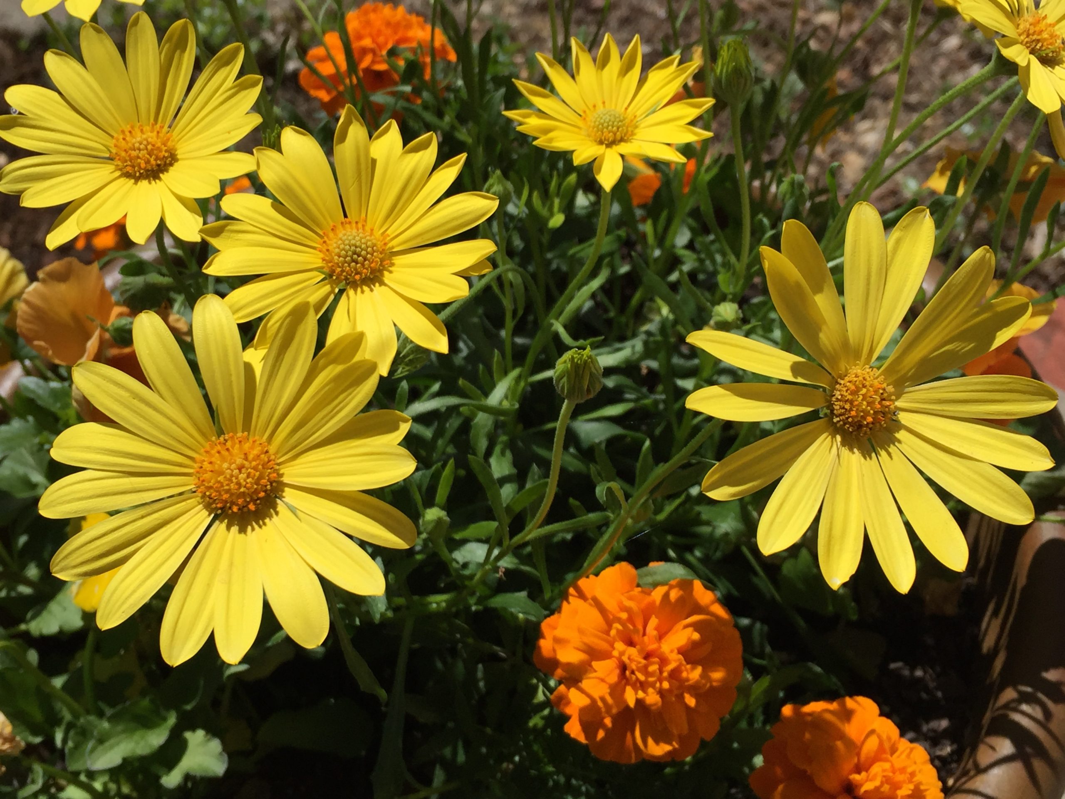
[request] Before I go further, how long is the yellow petal seen at column 903, row 272?
[reply] Around 2.8cm.
[request] Not the length, the width: how wide is the orange bloom in background seen at column 641, row 666?
[reply] Around 3.9cm.
[request] How far would I have to move to get from the yellow daisy flower seen at column 231, row 480 to the yellow petal seen at column 903, row 272 in a straight line?
[reply] Around 12.4cm.
[request] Compared to 4cm, is the yellow daisy flower seen at column 231, row 480 wider? Write 1 for yes and 0 for no.
[reply] 1
[request] I need the width of the flower disc floret seen at column 236, row 473.
[reply] Around 1.5cm.
[request] What gripper opening do I need for the small yellow daisy seen at column 875, row 400?
[reply] Around 6.5cm.
[request] Along the viewing direction, how far away is the yellow daisy flower seen at column 231, row 480?
[reply] Around 21.7cm.
